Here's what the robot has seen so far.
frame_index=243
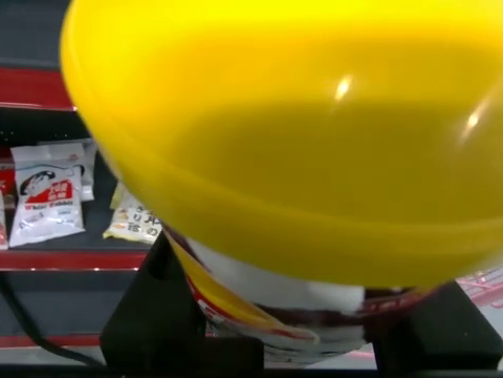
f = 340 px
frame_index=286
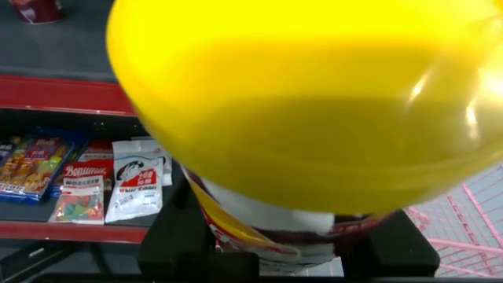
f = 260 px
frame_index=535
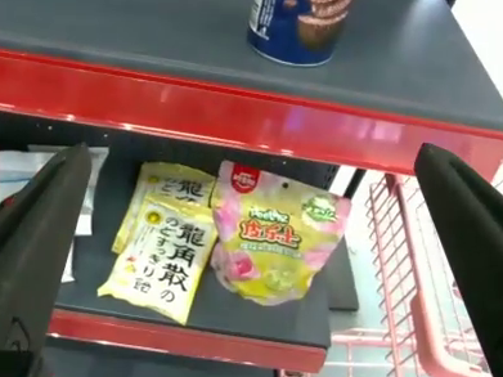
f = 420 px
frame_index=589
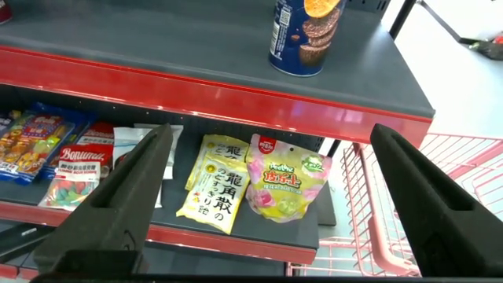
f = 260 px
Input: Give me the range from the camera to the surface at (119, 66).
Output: Roughly 27.1 centimeters.
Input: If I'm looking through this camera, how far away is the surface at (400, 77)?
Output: Roughly 31.6 centimeters.
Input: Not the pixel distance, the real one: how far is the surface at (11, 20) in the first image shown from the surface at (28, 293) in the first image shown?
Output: Roughly 84.0 centimeters.
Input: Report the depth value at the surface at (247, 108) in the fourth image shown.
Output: Roughly 27.9 centimeters.
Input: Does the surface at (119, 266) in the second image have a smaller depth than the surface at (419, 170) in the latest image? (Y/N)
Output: N.
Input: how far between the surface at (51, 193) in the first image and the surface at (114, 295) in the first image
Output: Roughly 43.4 centimeters.
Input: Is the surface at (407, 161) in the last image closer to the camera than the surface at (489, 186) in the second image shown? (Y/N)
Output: Y.
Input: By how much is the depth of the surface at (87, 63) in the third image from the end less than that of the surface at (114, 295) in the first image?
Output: 67.6 centimeters.
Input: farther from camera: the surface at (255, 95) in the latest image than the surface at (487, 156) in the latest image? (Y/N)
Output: N.
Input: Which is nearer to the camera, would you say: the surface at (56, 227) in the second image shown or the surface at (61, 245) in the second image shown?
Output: The surface at (56, 227) in the second image shown.
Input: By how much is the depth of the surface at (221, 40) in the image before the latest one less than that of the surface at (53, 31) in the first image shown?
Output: 11.4 centimeters.
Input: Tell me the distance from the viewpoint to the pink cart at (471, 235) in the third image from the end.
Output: Roughly 63.0 centimeters.
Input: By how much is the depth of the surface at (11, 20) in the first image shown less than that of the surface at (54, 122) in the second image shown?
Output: 33.3 centimeters.
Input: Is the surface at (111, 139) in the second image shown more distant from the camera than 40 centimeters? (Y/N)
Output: Y.
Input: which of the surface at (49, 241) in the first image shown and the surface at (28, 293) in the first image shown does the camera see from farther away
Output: The surface at (28, 293) in the first image shown.
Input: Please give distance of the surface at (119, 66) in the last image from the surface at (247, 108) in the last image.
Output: Roughly 14.2 centimeters.
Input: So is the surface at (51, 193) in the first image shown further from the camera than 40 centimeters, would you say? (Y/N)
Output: Y.
